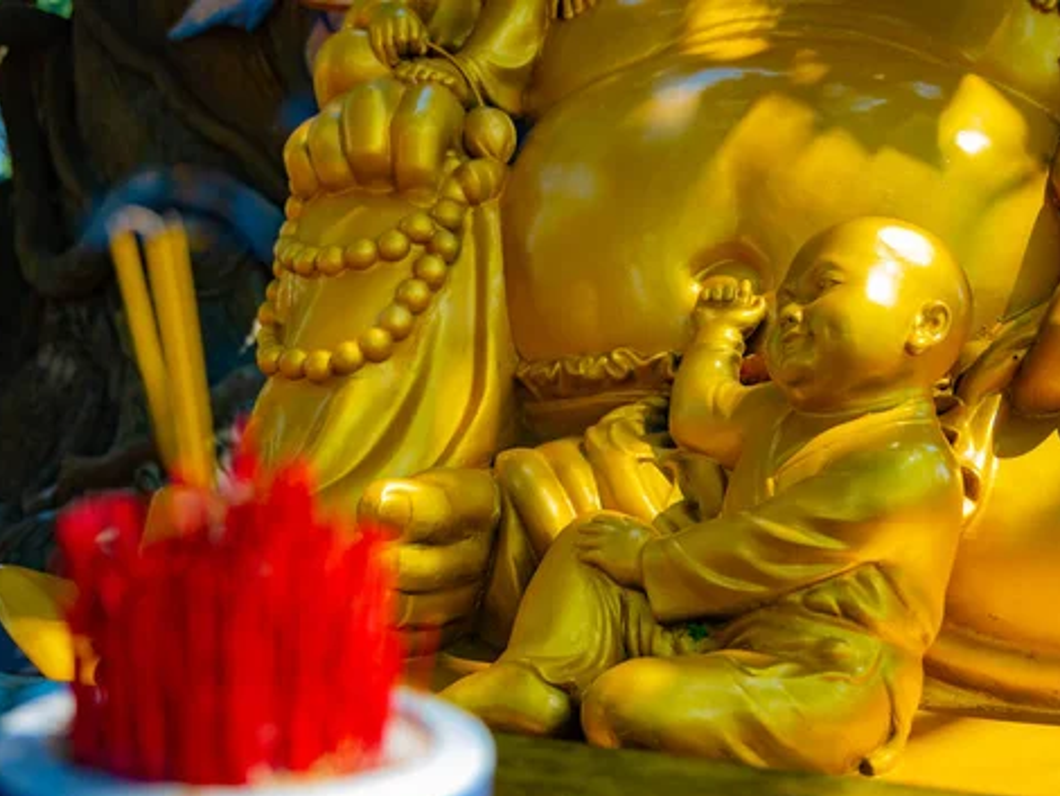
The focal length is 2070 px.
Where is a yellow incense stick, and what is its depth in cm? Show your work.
Location: (181, 359)
Opposite edges: (161, 228), (201, 488)
Size in pixels = √((201 − 161)² + (488 − 228)²) = 263 px
True size ≈ 10.8 cm
Depth = focal length × true size / size in pixels = 2070 × 10.8 / 263 = 85.0 cm
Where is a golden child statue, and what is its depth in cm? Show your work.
Location: (781, 535)
Opposite edges: (637, 743), (943, 251)
Size in pixels = √((943 − 637)² + (743 − 251)²) = 579 px
True size ≈ 41.8 cm
Depth = focal length × true size / size in pixels = 2070 × 41.8 / 579 = 149.4 cm
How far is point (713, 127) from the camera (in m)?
1.83
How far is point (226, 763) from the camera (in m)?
0.81
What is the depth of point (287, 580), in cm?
82.4
